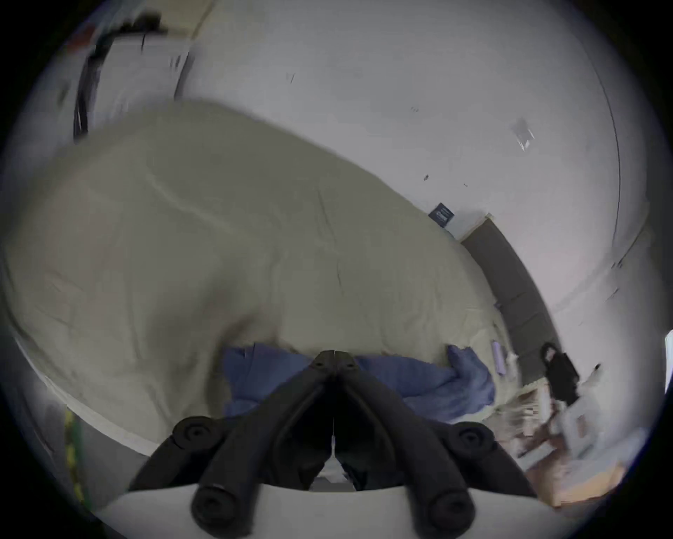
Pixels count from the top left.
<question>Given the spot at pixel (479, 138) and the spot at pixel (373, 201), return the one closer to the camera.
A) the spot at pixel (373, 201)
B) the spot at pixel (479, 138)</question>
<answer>A) the spot at pixel (373, 201)</answer>
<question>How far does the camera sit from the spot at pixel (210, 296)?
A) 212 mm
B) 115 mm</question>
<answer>A) 212 mm</answer>
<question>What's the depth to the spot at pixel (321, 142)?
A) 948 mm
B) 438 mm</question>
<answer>A) 948 mm</answer>
